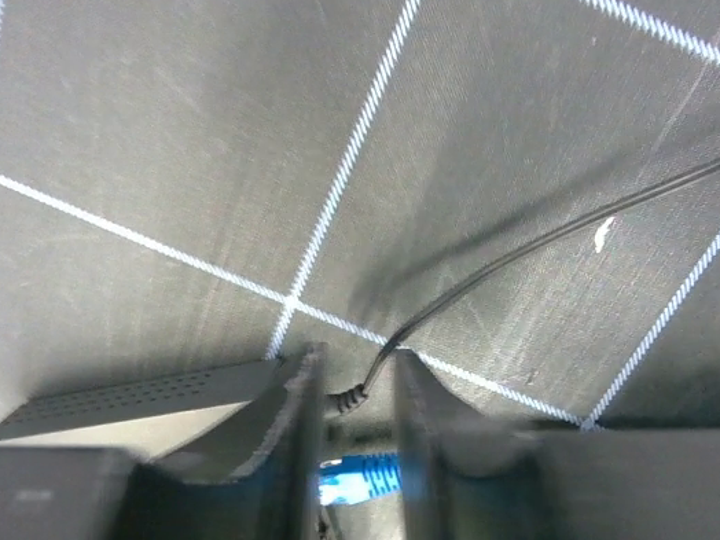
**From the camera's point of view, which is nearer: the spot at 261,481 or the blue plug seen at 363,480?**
spot at 261,481

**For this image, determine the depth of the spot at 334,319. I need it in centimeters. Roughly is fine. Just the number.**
17

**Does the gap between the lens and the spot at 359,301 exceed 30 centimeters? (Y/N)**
N.

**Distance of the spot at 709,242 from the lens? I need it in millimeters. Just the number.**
149

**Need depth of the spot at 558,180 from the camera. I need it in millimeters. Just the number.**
148

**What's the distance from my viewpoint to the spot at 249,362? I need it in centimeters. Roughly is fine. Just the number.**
18

